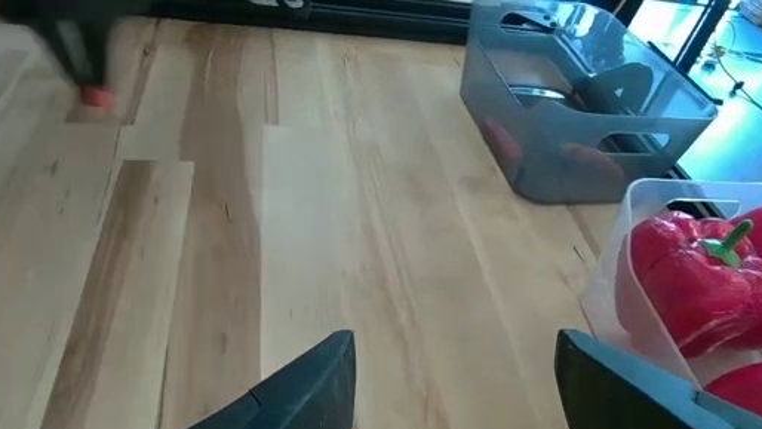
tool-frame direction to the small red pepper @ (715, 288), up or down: down
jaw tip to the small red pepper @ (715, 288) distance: 160 millimeters
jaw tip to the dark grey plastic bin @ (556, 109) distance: 246 millimeters
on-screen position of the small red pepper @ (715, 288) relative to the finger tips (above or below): above
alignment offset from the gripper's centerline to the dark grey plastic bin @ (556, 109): right: 77 millimeters; up: 43 millimeters
